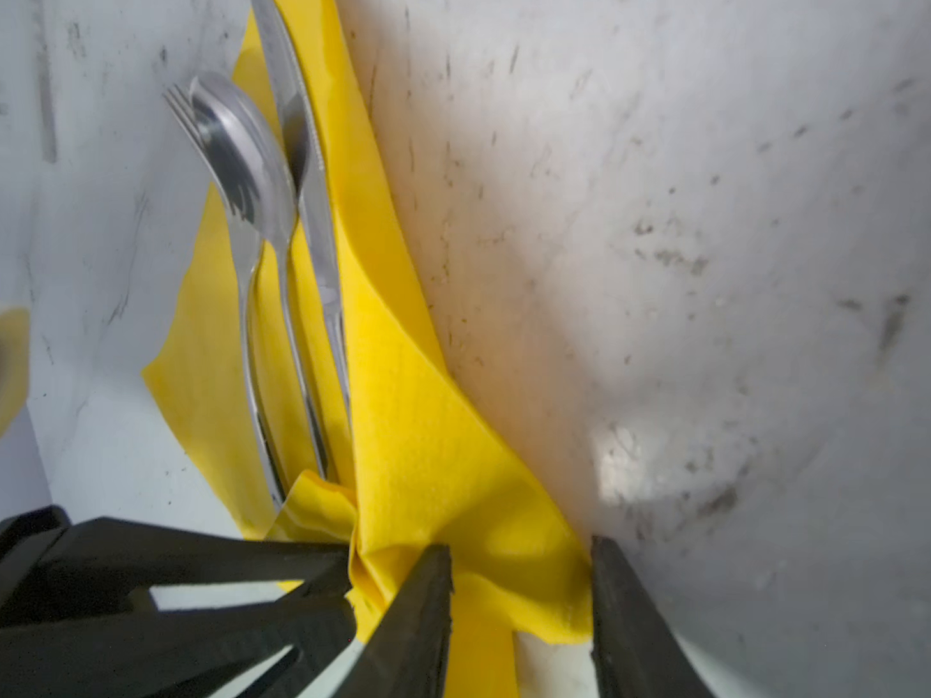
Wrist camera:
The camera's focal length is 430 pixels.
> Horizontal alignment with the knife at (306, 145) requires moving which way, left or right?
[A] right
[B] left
B
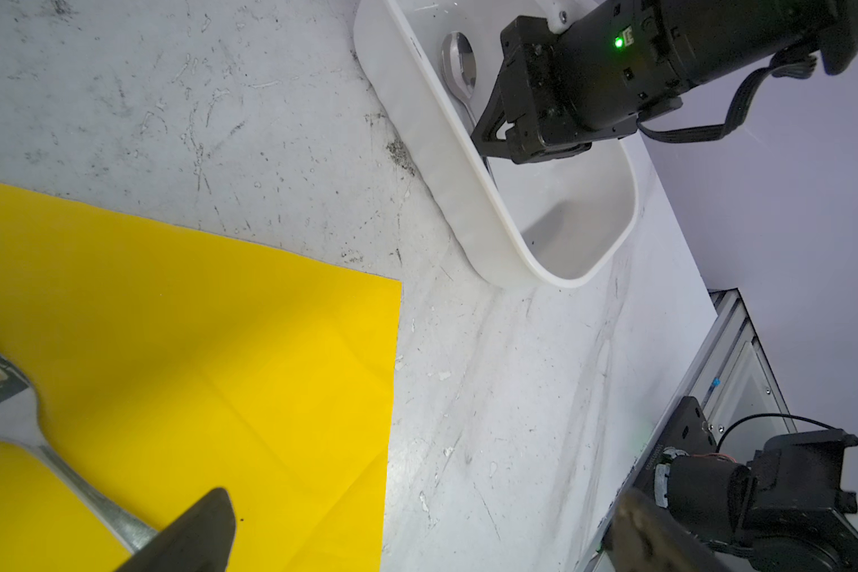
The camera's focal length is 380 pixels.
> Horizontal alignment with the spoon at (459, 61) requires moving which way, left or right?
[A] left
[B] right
B
